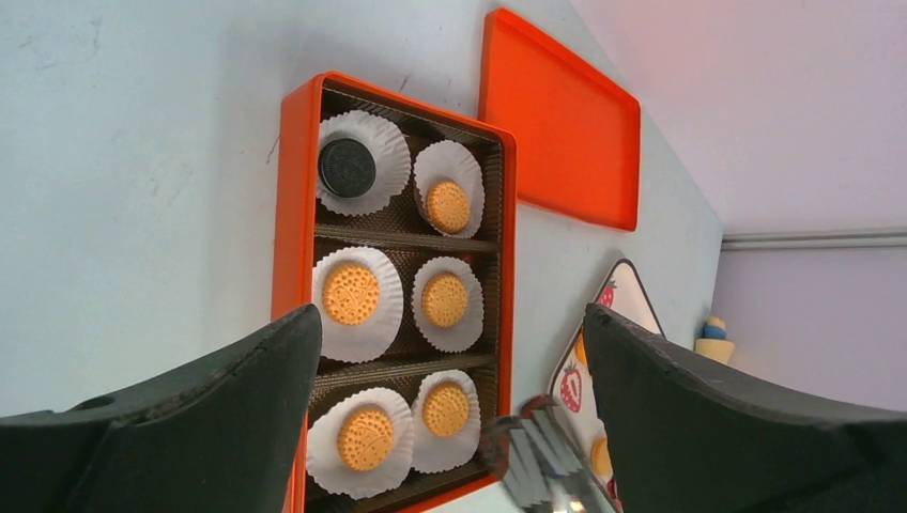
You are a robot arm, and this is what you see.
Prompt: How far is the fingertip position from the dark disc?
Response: 24.4cm

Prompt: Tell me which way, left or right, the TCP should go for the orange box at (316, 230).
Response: Left

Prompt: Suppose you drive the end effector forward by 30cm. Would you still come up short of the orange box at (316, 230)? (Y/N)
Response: N

